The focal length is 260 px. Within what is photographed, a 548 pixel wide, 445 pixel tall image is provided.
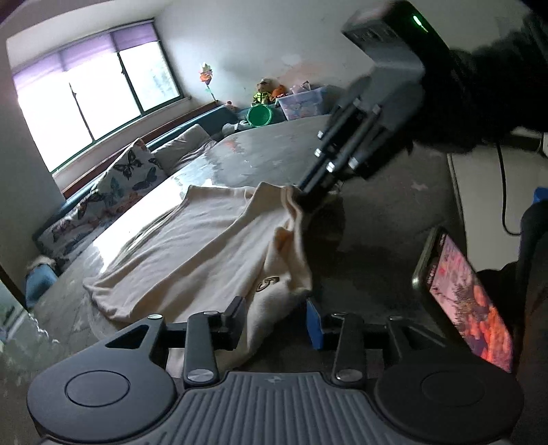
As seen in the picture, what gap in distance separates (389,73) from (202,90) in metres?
3.185

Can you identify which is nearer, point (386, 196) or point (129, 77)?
point (386, 196)

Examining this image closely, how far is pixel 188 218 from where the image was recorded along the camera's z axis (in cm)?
38.9

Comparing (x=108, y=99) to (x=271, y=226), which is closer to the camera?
(x=271, y=226)

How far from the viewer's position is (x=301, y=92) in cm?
188.3

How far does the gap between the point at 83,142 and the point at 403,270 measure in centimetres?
299.7

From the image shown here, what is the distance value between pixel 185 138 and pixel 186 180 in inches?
67.20

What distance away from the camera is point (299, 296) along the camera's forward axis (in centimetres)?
17.5

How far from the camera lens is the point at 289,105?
2009mm

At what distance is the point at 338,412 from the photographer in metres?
0.049

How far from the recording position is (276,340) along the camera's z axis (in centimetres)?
17.6

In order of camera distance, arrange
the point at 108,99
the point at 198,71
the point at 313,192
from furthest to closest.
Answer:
the point at 198,71
the point at 108,99
the point at 313,192

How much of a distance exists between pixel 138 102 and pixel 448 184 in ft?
10.579

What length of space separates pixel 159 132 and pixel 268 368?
8.696 feet

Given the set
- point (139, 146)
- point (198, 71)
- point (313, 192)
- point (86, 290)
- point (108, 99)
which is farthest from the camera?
point (198, 71)

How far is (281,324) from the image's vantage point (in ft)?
0.605

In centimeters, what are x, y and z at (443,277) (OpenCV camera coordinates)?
(10.4, 2.2, 13.1)

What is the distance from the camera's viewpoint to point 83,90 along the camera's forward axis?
1.791 meters

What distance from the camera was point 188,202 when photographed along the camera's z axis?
44.4cm

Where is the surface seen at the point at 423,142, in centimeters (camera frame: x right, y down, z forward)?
(11.7, -7.8, 16.3)

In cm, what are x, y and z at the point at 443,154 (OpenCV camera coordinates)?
(24.9, -13.0, 30.0)

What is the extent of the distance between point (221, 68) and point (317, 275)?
2948 millimetres

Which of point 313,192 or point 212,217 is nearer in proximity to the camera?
point 313,192
